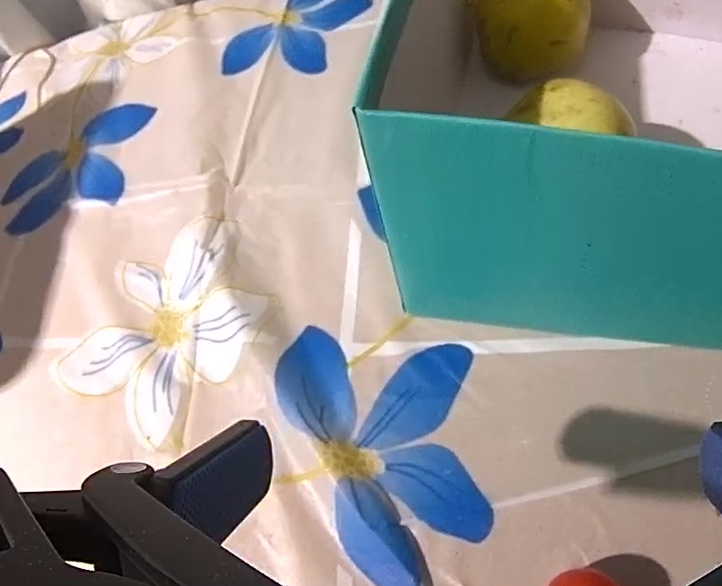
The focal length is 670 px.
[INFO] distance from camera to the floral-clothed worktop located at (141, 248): 12.6 inches
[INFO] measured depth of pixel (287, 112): 13.9 inches
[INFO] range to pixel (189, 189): 12.9 inches
